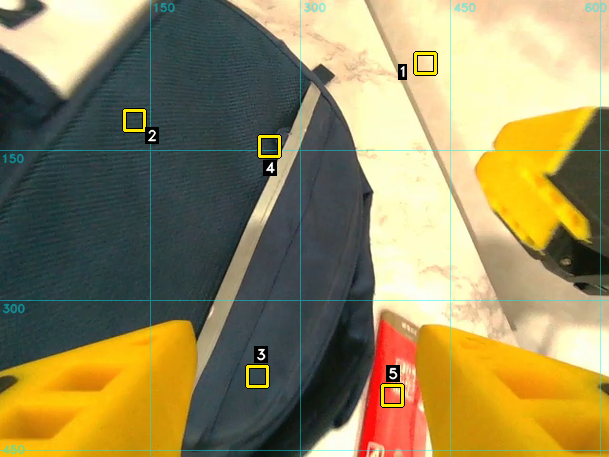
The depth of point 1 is 59.5 centimeters.
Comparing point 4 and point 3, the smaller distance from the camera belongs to point 3.
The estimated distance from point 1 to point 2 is 54.4 centimeters.
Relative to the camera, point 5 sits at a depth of 35.7 centimeters.
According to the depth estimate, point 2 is 17.9 centimeters from the camera.
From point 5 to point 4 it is 27.1 centimeters.
